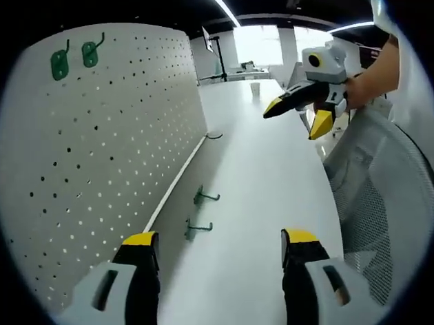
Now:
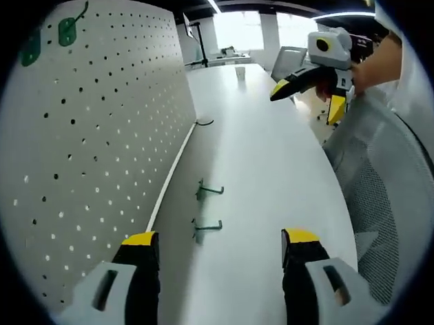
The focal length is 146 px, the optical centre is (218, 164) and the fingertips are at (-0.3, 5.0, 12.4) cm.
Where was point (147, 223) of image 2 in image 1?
[145, 224]
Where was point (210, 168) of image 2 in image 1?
[212, 177]
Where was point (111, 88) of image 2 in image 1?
[128, 103]
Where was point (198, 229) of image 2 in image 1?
[191, 228]
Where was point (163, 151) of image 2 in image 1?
[171, 160]
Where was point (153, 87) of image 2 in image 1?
[165, 103]
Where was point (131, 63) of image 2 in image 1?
[146, 81]
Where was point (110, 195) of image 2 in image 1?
[111, 200]
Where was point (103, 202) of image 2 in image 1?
[104, 205]
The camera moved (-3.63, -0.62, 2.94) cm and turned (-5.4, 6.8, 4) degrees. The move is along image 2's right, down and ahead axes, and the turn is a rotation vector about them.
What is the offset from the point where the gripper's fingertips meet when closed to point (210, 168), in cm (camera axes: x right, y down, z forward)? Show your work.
In image 1: (212, 177)
Lens distortion: small
Without the rotation = (212, 177) rotated by (5.4, -6.8, -4) degrees = (195, 164)
Disparity in x = 195 - 210 = -15 px
Pixels from centre = 195 - 218 = -23 px
Depth = (focal length × move right - pixels from centre × move ahead) / disparity = (146 × (-3.63) - (-23) × 2.94) / (-15) = (-529.98 - (-67.62)) / (-15) = -462.36 / (-15) = 30.8 cm
Right of the camera ≈ -1.8 cm
Down from the camera ≈ 0.7 cm
From the fingertips = (right, down, depth) - fingertips = (-1.8, 0.7, 30.8) - (-0.3, 5.0, 12.4) = (-1.5, -4.3, 18.4) cm
Between the fingers? no
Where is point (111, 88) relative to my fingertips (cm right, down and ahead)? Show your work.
In image 1: (128, 103)
Lens distortion: too large to triangulate
Depth by eye ≈ 13.0 cm
Right of the camera ≈ -13.7 cm
Down from the camera ≈ -9.8 cm
From the fingertips = (right, down, depth) - fingertips = (-13.7, -9.8, 13.0) - (-0.3, 5.0, 12.4) = (-13.4, -14.8, 0.6) cm
Between the fingers? no
